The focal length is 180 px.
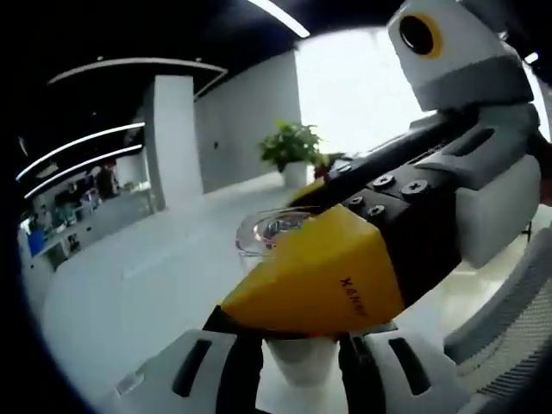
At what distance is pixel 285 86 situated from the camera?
6.710 ft

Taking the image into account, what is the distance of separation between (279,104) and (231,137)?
38.25 inches

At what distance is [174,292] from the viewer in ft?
0.816

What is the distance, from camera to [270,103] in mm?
2223

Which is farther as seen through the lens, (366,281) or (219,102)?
(219,102)

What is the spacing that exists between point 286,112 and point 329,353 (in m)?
2.544

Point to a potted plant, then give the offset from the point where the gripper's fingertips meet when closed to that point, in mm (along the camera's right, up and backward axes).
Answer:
[291,148], offset (-7, 367, -744)

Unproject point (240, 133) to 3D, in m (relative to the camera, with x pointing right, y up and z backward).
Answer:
(-0.834, 1.234, -2.570)

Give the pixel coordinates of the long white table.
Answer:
[129, 276]

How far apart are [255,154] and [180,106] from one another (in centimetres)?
143.3

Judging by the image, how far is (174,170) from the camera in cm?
215.9

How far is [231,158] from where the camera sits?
278.6 centimetres

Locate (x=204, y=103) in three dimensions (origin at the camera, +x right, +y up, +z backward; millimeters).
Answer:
(-1637, 2015, -2630)

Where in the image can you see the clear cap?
[261, 233]

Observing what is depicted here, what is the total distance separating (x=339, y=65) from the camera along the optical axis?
5.448 feet

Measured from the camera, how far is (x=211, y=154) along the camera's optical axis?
2906 millimetres

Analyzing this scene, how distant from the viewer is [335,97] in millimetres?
1870

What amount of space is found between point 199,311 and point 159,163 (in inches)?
99.66

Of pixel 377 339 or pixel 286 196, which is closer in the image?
pixel 377 339
